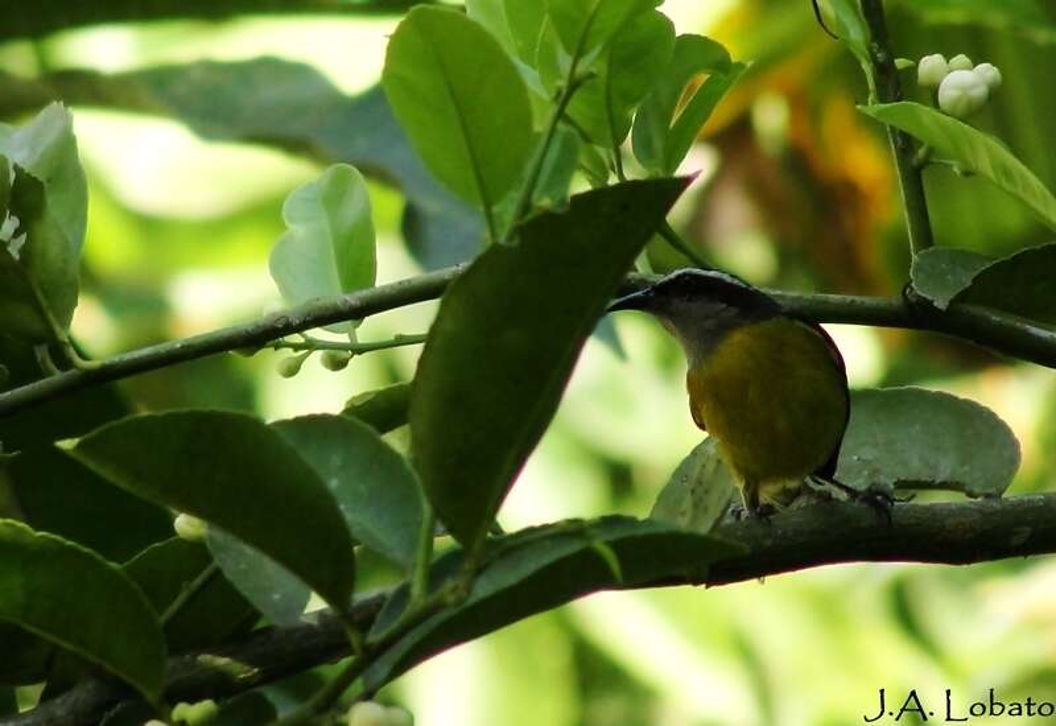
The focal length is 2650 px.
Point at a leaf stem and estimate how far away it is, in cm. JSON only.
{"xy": [544, 148], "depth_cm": 51.8}
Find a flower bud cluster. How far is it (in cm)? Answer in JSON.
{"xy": [958, 82], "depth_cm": 58.6}
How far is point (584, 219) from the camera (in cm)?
47.0
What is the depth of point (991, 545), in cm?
56.9
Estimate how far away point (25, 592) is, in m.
0.508
